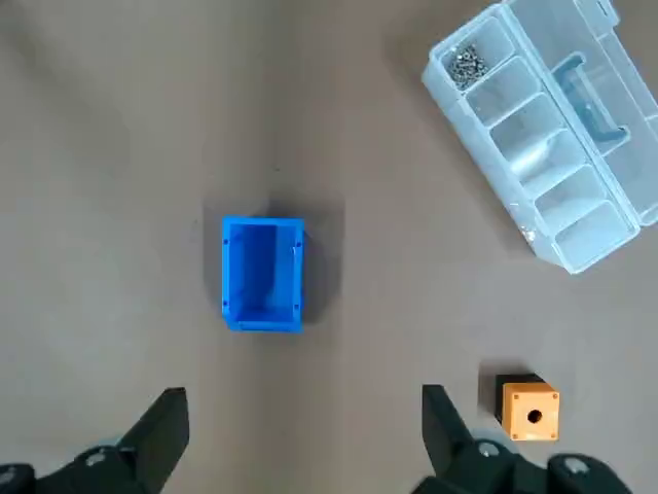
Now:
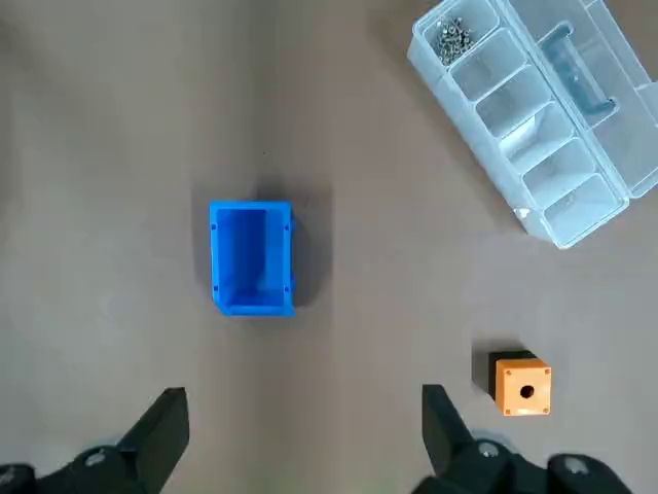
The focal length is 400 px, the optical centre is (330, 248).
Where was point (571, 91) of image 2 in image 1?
[583, 118]
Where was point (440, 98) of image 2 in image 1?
[453, 121]
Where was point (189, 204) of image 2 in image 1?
[201, 217]
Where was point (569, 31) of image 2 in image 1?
[581, 61]
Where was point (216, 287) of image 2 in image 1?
[226, 302]
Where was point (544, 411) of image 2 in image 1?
[552, 436]
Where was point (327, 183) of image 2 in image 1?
[339, 201]
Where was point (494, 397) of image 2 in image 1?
[500, 420]
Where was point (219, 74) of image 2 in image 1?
[236, 91]
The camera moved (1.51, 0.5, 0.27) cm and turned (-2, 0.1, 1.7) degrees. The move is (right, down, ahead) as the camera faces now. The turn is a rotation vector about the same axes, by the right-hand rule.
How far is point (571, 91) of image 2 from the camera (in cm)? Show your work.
Same point in image 1: (583, 118)
Lens distortion: small
Without the rotation = (583, 118) rotated by (2, -0.1, -1.7) degrees = (581, 95)
Shift in x = 581 − 571 = 10 px
Pixels from centre = 581 − 330 = 251 px
Depth = (focal length × move right − pixels from centre × move ahead) / shift = (400 × 1.51 − 251 × 0.27) / 10 = (604 − 67.77) / 10 = 536.23 / 10 = 53.6 cm
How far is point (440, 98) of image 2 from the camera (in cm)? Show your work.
Same point in image 1: (453, 121)
Lens distortion: small
Without the rotation = (453, 121) rotated by (2, -0.1, -1.7) degrees = (450, 102)
Shift in x = 450 − 440 = 10 px
Pixels from centre = 450 − 330 = 120 px
Depth = (focal length × move right − pixels from centre × move ahead) / shift = (400 × 1.51 − 120 × 0.27) / 10 = (604 − 32.4) / 10 = 571.6 / 10 = 57.2 cm
